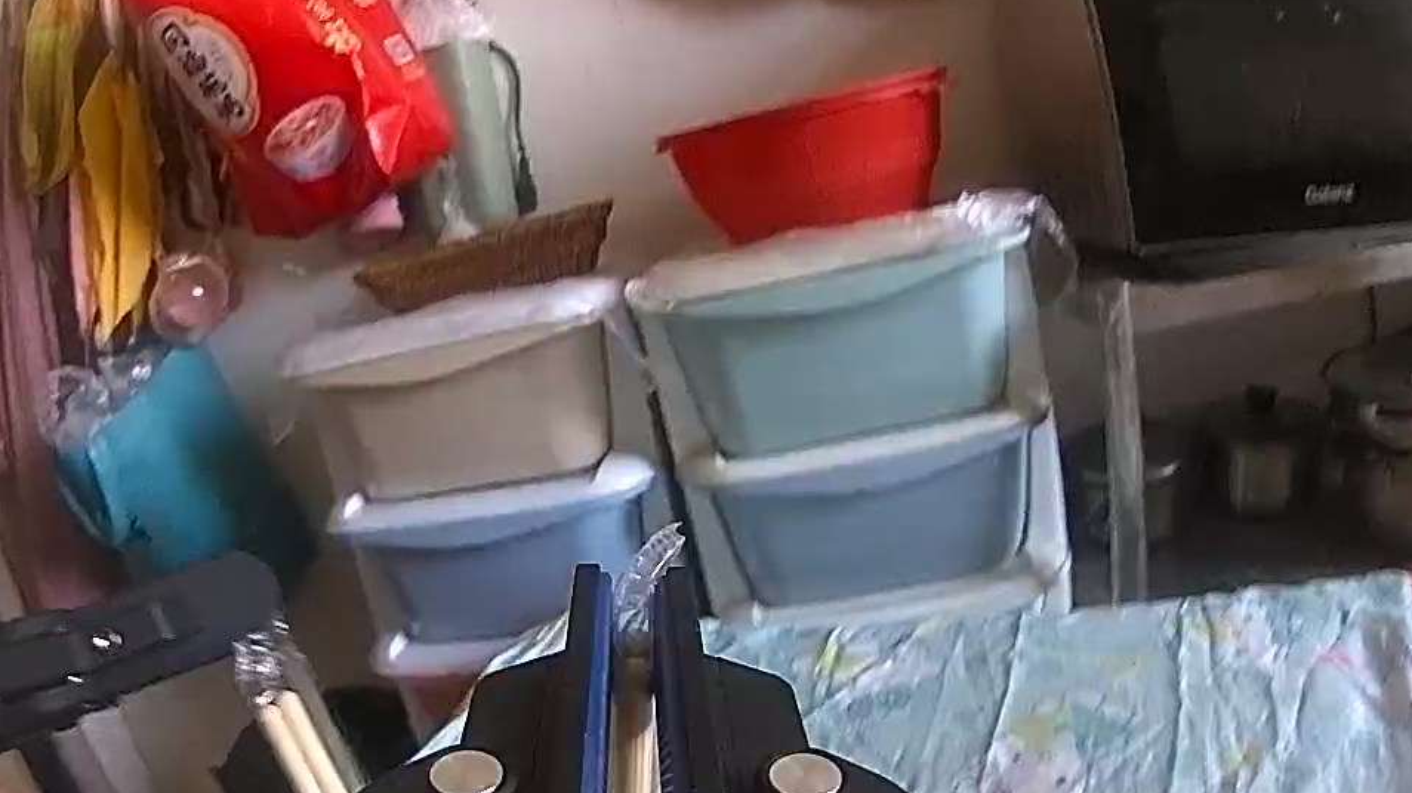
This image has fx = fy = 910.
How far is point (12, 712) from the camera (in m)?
0.123
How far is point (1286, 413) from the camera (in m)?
0.881
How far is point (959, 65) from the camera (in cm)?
98.2
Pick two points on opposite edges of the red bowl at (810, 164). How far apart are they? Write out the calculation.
Physical size: about 24.4 cm
Edge pixels: (686, 192), (943, 135)
Apparent size = sqrt((943 - 686)^2 + (192 - 135)^2) = 263 px
